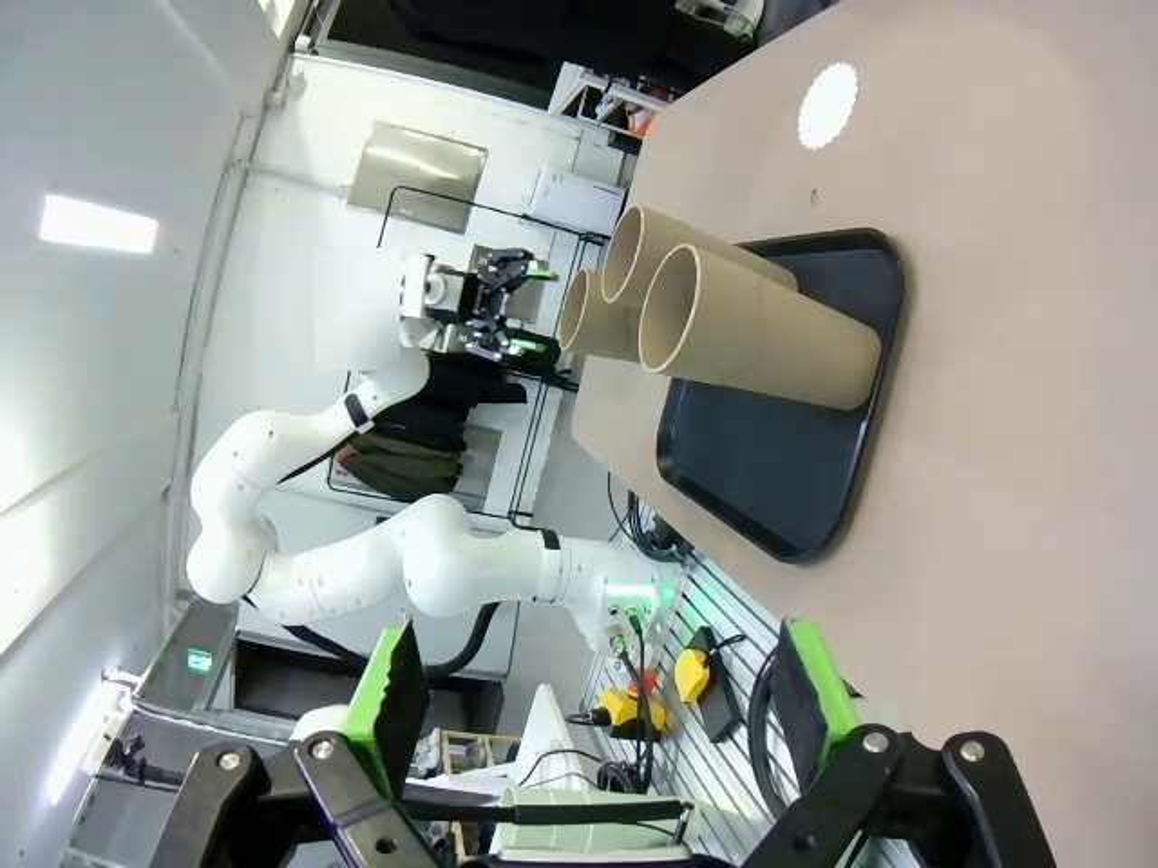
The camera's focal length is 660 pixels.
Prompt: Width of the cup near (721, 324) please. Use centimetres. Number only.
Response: 7.4

